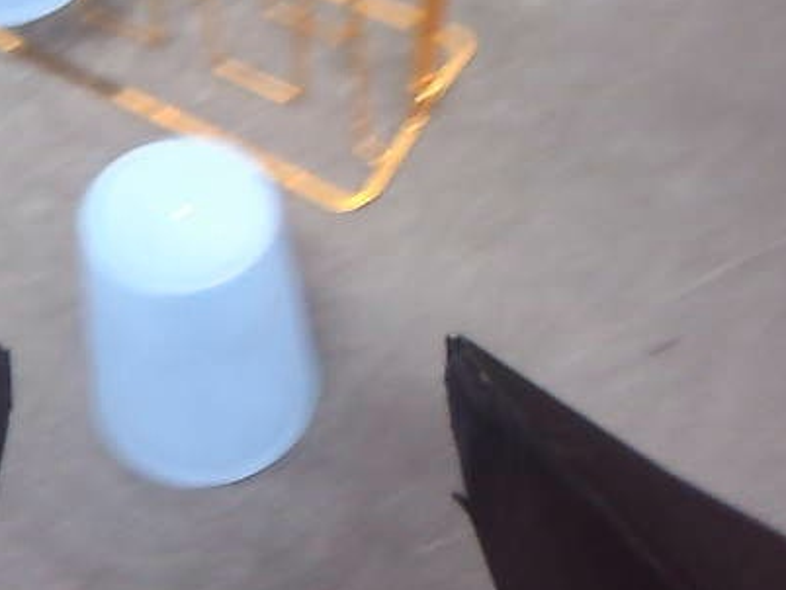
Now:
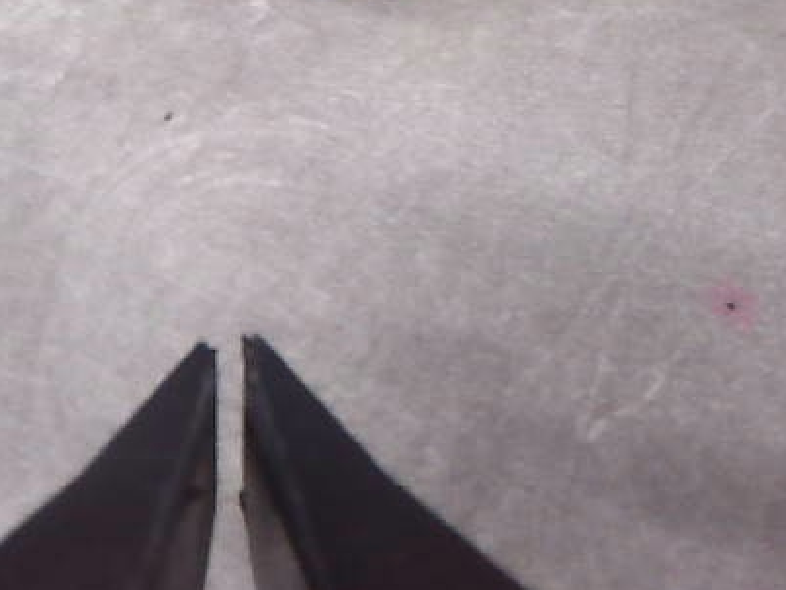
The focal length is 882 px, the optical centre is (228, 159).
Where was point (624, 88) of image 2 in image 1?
[490, 317]
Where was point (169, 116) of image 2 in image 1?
hidden
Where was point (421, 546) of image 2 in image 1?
on the gripper
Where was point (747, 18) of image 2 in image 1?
[580, 286]
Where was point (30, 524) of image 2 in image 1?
on the gripper
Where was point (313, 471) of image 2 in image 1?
on the gripper
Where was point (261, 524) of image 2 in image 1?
on the gripper
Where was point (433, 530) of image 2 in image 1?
on the gripper
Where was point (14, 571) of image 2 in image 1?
on the gripper
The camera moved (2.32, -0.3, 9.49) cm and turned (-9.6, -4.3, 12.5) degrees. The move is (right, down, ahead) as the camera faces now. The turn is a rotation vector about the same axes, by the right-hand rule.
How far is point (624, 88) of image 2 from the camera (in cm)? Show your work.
In image 1: (490, 317)
Lens distortion: small
Without the rotation = (490, 317) rotated by (9.6, 4.3, -12.5) degrees = (573, 102)
Shift in x = 573 - 624 = -51 px
Pixels from centre = 573 - 228 = 345 px
Depth = (focal length * move right - pixels from centre * move ahead) / shift = (882 * 2.32 - 345 * 9.49) / (-51) = (2046.24 - 3274.05) / (-51) = -1227.81 / (-51) = 24.1 cm
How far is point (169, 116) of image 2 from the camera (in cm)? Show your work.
In image 1: hidden, so can't triangulate
Depth by eye ≈ 27.4 cm
